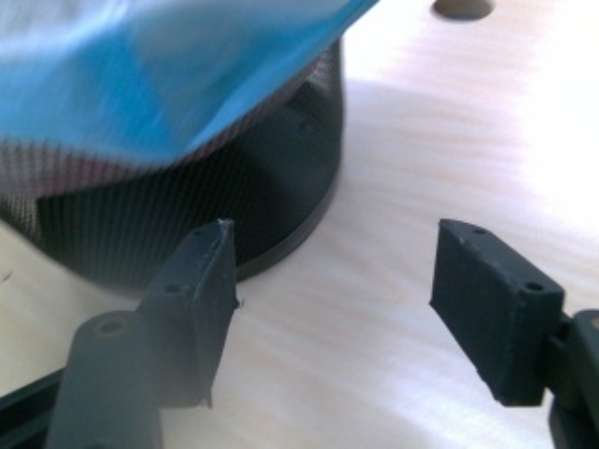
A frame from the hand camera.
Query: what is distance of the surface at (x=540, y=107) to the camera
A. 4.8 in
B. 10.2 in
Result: B
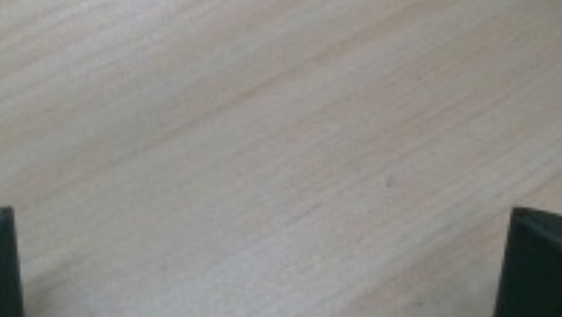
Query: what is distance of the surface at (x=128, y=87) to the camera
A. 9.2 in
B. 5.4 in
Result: B
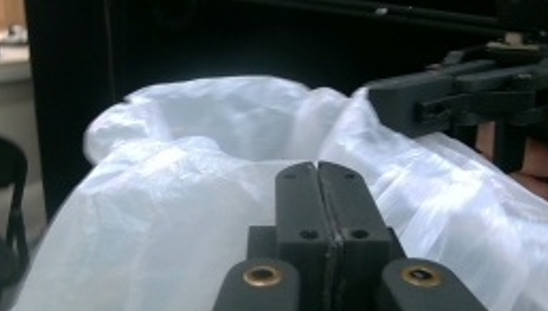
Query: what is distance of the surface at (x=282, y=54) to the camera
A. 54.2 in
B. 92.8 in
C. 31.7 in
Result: A
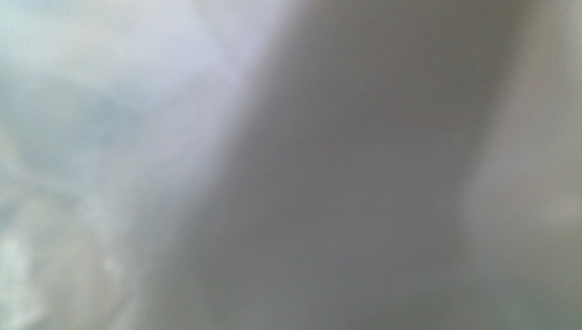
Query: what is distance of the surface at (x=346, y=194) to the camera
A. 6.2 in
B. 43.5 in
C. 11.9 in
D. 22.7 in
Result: A
